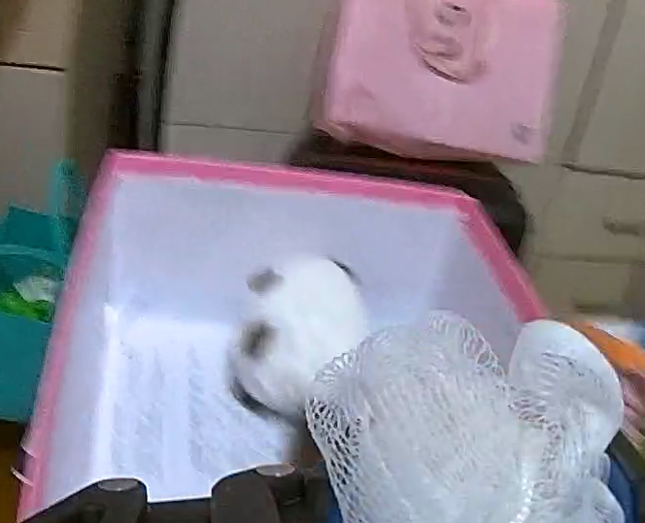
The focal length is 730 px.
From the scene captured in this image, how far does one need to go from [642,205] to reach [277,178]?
3.601 feet

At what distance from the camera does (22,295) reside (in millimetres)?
998

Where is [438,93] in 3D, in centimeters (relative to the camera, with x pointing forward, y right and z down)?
(96.8, 15.5, -23.1)

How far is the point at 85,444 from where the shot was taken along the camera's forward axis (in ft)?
0.999

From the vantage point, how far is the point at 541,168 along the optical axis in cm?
121.3

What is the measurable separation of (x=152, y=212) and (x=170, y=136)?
0.740 meters

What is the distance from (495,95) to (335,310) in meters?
0.707

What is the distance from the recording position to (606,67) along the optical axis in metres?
1.118

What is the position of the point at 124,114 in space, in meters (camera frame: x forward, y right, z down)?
(1.284, -0.370, -0.266)

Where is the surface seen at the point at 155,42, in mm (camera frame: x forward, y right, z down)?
(1015, -254, -316)

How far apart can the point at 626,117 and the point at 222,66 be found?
691 mm

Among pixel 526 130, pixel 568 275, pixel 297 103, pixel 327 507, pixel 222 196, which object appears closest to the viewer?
pixel 327 507

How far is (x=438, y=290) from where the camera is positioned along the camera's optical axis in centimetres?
42.9

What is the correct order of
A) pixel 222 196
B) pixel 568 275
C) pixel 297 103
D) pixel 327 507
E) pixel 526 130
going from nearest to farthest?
pixel 327 507 → pixel 222 196 → pixel 526 130 → pixel 297 103 → pixel 568 275

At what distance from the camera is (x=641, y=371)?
401 mm

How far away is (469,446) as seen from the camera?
4.32 inches

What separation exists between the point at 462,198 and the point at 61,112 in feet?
3.113

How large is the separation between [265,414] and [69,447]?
0.143 m

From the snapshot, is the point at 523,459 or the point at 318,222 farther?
the point at 318,222

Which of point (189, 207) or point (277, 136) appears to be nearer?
point (189, 207)

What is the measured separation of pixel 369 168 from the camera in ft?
3.268

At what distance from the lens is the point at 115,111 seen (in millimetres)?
1292

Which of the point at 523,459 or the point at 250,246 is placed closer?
the point at 523,459
